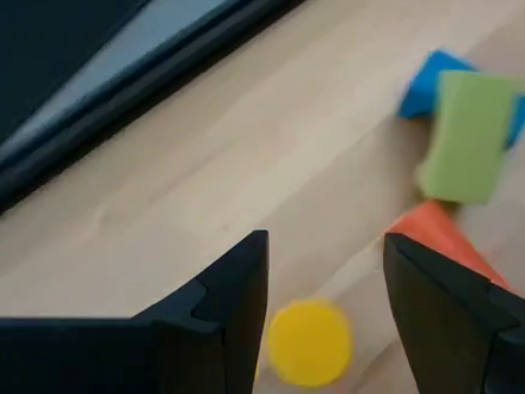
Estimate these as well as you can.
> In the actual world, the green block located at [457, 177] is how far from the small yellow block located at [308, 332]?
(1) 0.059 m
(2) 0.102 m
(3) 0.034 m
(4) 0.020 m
2
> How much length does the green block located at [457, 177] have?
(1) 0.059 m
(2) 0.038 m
1
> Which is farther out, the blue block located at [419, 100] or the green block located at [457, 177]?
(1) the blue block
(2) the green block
1
